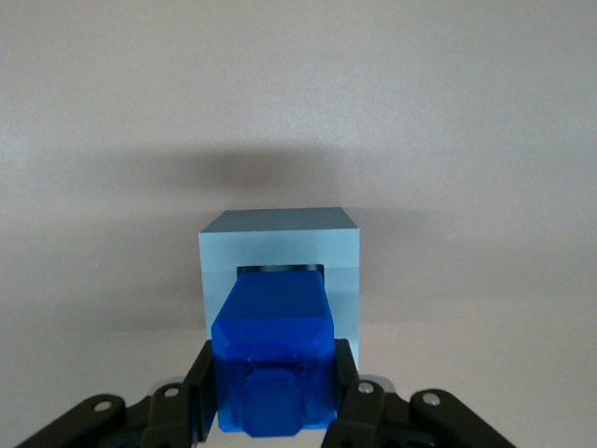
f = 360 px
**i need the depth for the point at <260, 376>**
12.3 centimetres

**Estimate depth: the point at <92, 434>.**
9.2 centimetres

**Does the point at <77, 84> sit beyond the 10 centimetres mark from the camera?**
yes

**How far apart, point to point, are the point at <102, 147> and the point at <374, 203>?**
21.0 centimetres

